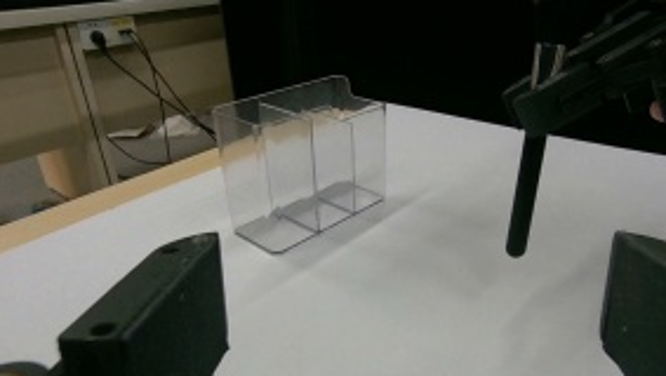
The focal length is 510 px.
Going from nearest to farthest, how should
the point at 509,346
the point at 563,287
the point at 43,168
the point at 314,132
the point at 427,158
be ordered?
the point at 509,346
the point at 563,287
the point at 314,132
the point at 427,158
the point at 43,168

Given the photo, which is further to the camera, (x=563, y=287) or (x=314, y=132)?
(x=314, y=132)

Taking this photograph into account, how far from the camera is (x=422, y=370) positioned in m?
0.270

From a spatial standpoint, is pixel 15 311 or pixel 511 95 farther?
pixel 15 311

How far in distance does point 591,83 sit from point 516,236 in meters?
0.090

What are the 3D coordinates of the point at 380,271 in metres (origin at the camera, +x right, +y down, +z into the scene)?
(0.034, 0.059, 0.357)

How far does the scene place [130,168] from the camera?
212.6 cm

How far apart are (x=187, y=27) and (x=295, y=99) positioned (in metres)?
1.517

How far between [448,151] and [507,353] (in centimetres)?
30.8

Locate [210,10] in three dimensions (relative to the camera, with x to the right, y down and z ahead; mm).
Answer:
(-411, -603, 1827)

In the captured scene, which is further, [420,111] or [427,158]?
[420,111]

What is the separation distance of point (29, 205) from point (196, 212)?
1.820 meters

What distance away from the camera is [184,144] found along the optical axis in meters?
2.002

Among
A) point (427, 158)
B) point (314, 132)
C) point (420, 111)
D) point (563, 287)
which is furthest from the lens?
point (420, 111)

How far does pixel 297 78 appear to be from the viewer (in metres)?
1.530

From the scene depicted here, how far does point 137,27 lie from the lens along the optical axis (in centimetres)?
169.3

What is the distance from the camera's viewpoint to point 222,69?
1.909m

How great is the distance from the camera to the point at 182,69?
181.6cm

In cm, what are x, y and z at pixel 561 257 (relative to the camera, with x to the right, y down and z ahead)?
(16.9, 5.1, 36.1)

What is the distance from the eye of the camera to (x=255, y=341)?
29.8 centimetres

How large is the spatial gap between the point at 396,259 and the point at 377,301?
0.165 feet

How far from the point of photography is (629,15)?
0.277 meters

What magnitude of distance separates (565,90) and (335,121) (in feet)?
0.568
